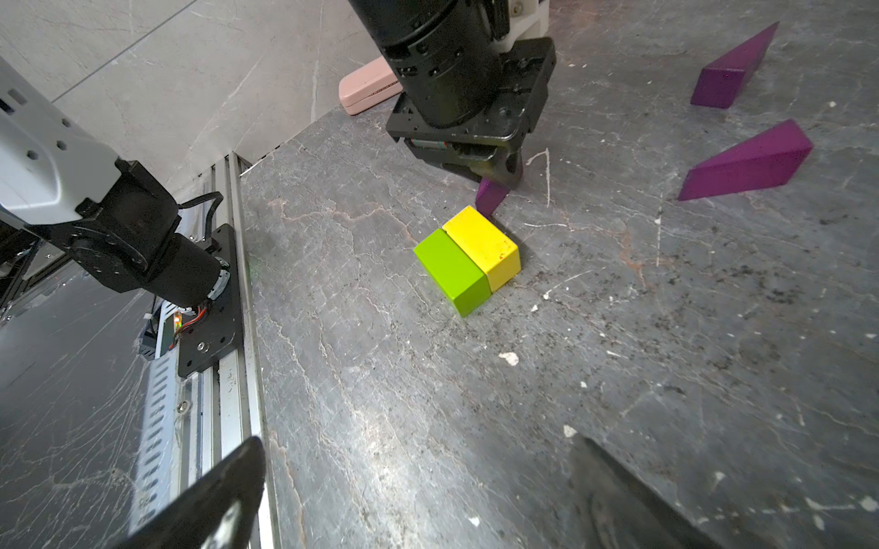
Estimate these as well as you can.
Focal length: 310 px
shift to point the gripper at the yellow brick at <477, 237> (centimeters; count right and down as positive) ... 3.9, -0.7
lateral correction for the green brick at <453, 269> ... right
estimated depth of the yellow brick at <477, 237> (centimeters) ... 23.5
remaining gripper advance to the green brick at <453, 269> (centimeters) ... 14.3
